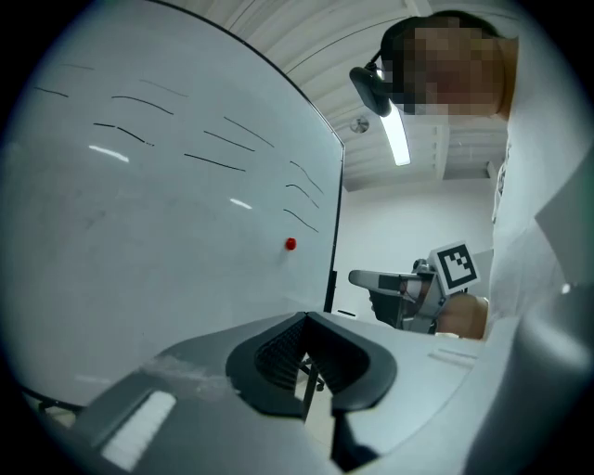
Which has more distance from the camera: point (425, 224) or the magnet @ (290, 244)?
(A) the magnet @ (290, 244)
(B) point (425, 224)
(B)
I want to know how far the magnet @ (290, 244) is from point (174, 255).
(A) 21.6 cm
(B) 44.6 cm
(A)
Out of point (258, 277) and point (202, 317), which one is the farther away?
(A) point (202, 317)
(B) point (258, 277)
(B)
How far does the camera sit from point (389, 176)?
(A) 1034.3 cm
(B) 566.9 cm
(C) 170.3 cm
(D) 310.8 cm
(C)
Estimate the camera's range to point (342, 300).
(A) 202.6 cm
(B) 332.0 cm
(C) 75.5 cm
(D) 123.7 cm
(A)
Straight-line distance, point (389, 176) to point (425, 224)?
(A) 117.5 cm
(B) 82.9 cm
(C) 58.5 cm
(B)
Which of point (174, 255) or point (417, 237) is the shorter distance from the camera?
(A) point (417, 237)
(B) point (174, 255)
(B)
